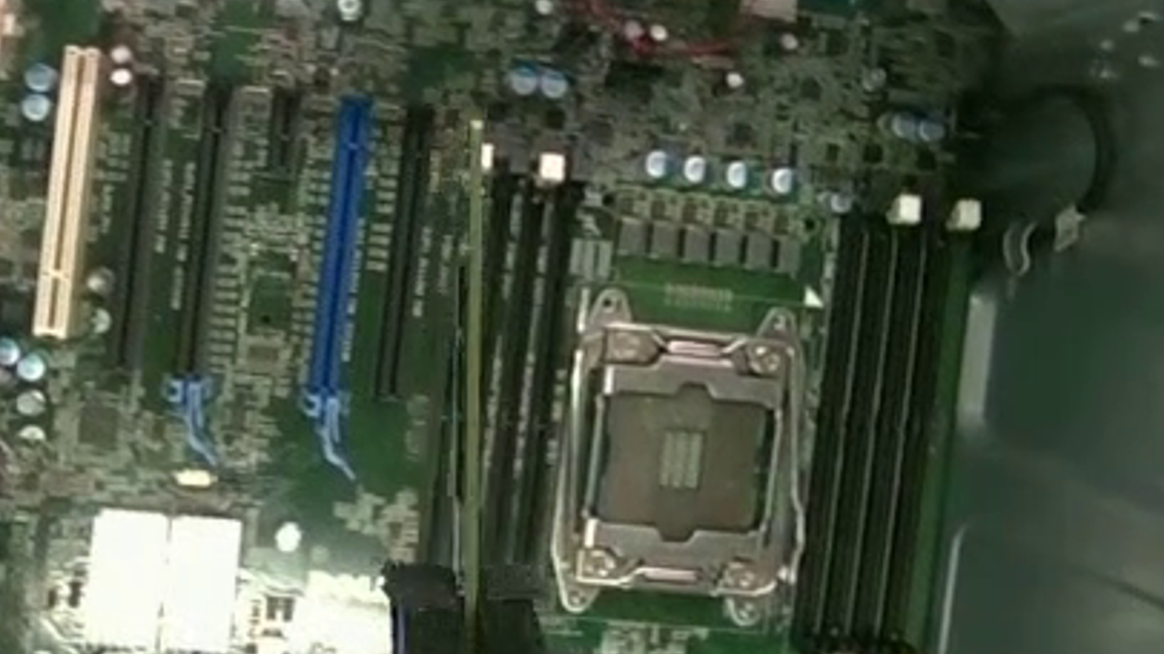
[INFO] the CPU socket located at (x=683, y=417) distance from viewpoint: 36 centimeters
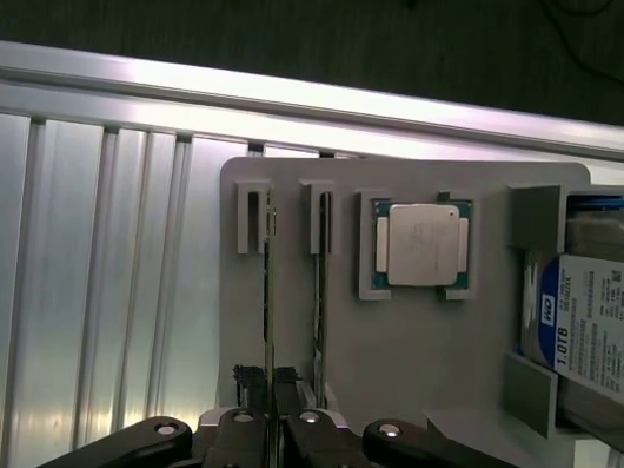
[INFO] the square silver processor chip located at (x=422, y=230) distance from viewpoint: 24 centimeters
